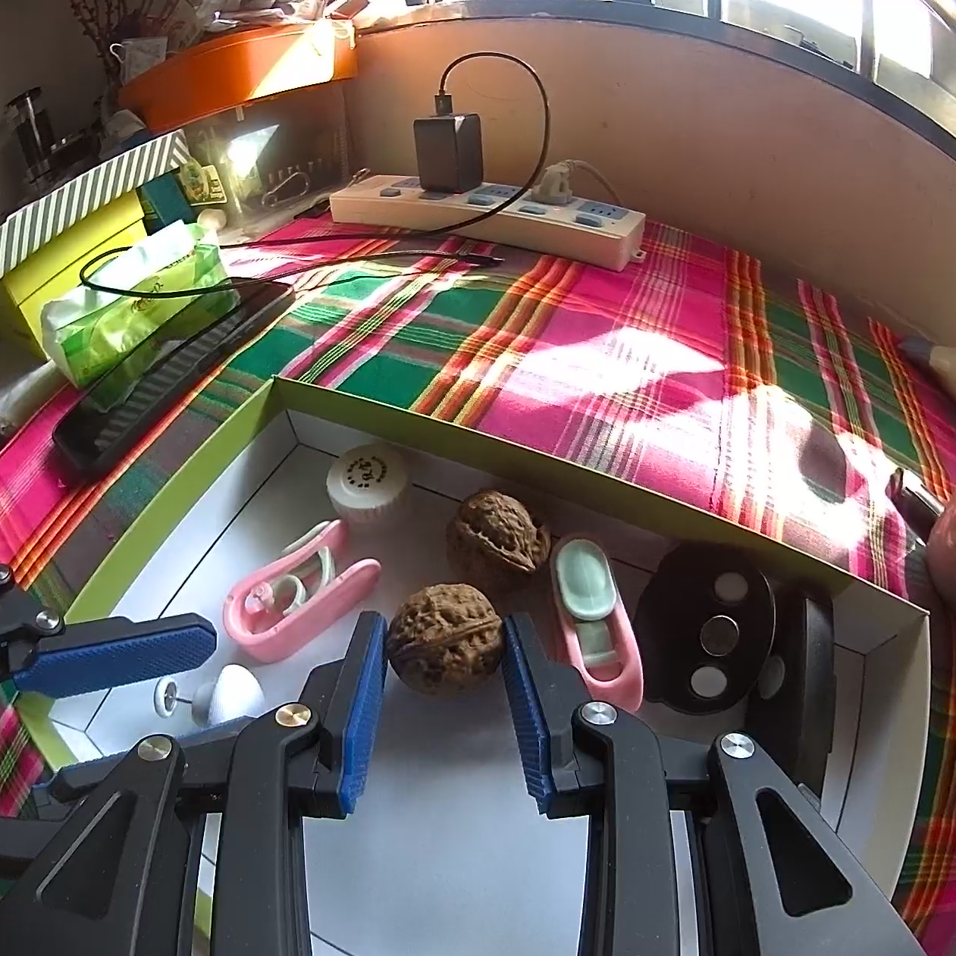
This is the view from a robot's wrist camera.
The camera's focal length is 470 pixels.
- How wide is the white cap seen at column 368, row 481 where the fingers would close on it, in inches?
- 1.0 inches
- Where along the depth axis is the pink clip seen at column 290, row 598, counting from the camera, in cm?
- 12.9 centimeters
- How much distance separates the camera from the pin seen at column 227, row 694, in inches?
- 4.2 inches
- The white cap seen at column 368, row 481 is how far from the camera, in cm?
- 14.4 centimeters
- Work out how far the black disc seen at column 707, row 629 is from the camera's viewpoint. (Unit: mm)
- 102 millimeters
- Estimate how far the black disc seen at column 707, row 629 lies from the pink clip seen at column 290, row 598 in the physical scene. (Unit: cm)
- 11.5 centimeters
